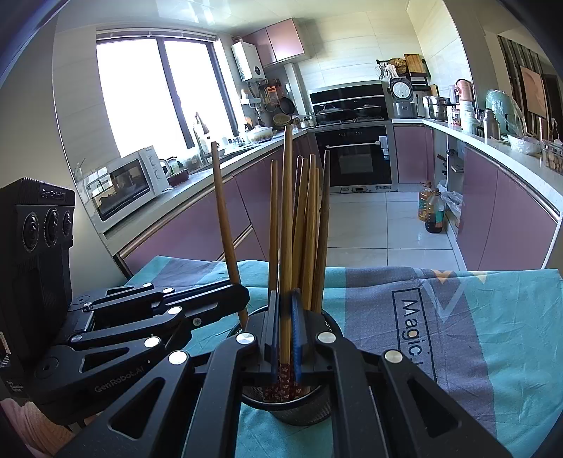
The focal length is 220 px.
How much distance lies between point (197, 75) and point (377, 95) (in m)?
1.887

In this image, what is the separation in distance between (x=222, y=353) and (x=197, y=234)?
2.833ft

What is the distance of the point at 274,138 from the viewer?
1.733m

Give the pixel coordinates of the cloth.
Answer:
(493, 317)

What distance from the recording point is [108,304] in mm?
99

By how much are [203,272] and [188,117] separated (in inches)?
67.76

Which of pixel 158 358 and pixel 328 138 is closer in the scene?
pixel 158 358

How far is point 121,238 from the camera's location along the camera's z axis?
55.8 cm

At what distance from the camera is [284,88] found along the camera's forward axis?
221.7 cm

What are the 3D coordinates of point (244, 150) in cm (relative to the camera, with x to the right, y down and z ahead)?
(-31.2, -74.7, 160.6)

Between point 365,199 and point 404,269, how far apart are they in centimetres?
198.3

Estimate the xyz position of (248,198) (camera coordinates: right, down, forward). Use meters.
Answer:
(-0.197, -0.259, 1.194)

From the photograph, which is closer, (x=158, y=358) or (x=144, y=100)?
(x=158, y=358)

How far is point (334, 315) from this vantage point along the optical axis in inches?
9.78

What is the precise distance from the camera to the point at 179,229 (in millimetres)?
772

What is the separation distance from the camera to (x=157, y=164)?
84.8 cm

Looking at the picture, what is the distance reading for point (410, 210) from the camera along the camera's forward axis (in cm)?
169.8

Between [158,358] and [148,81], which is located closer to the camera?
[158,358]
